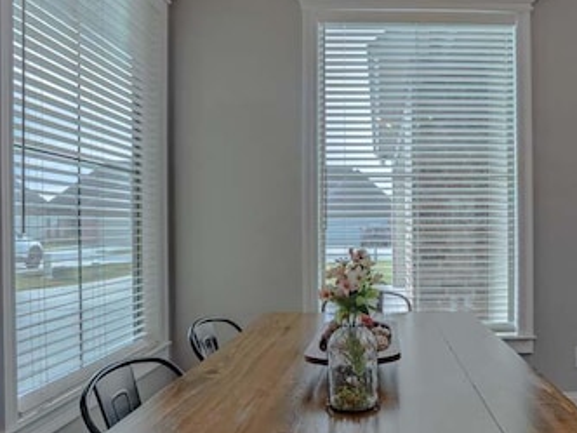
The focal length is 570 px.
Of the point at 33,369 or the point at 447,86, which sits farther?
the point at 447,86

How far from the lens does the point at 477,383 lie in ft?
4.54

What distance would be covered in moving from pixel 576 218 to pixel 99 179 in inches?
99.1

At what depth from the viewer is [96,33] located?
103 inches

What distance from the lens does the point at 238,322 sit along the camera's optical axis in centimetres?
338

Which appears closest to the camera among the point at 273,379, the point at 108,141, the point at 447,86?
the point at 273,379

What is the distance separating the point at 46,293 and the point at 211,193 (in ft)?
4.41

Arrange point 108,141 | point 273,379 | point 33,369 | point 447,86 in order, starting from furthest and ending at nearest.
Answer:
point 447,86 > point 108,141 > point 33,369 > point 273,379

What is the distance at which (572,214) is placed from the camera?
3.12 metres

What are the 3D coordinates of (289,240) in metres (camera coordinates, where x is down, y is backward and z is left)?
(0.14, -3.35, -0.02)

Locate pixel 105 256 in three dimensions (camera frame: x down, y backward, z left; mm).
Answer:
(181, -2705, 789)

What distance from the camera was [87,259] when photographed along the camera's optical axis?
2527 millimetres

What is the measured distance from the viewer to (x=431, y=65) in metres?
3.27

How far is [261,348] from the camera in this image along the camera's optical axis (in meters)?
1.91

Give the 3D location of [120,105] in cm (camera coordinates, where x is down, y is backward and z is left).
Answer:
(-52, -288, 76)

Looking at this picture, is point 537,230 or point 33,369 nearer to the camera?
point 33,369

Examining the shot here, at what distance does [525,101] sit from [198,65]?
6.18 feet

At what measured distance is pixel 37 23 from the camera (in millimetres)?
2157

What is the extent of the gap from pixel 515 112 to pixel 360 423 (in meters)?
2.55

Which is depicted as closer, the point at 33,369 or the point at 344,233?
the point at 33,369

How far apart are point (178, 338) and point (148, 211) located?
0.77m

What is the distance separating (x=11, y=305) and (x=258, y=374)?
34.5 inches

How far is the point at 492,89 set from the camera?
3.22m
